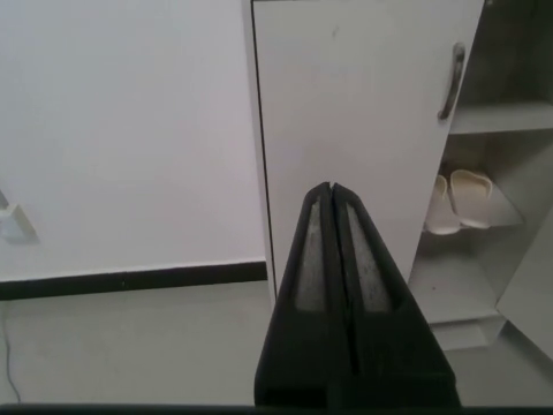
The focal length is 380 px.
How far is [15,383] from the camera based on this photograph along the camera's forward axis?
862 millimetres

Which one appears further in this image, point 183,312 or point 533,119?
point 183,312

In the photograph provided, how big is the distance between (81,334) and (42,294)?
0.546 feet

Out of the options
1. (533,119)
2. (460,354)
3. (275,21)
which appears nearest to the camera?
(275,21)

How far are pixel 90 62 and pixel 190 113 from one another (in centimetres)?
17.6

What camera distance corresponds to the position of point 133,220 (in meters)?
0.868

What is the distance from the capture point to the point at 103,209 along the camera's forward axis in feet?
2.772

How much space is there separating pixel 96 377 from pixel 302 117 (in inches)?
30.38

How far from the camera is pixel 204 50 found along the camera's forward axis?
0.644m

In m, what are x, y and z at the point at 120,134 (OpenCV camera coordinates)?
(-0.293, -0.138, 0.734)

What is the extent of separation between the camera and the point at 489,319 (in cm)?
80.3

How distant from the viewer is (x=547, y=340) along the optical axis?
0.666 m

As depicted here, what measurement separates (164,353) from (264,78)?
722 mm

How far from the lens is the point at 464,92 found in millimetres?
700

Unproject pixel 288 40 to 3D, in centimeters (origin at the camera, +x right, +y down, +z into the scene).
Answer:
(1.3, -16.4, 37.4)

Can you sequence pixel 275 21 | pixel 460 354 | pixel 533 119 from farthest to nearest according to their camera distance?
pixel 460 354 → pixel 533 119 → pixel 275 21

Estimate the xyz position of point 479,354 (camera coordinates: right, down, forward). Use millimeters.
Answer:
(473, 341, 841)

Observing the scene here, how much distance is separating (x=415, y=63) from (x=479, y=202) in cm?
41.0

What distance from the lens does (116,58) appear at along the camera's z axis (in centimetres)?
64.7

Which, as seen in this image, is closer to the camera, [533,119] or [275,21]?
[275,21]

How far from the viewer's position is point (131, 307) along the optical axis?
3.196 feet

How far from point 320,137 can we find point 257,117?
0.266 ft

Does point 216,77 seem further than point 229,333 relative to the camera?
No
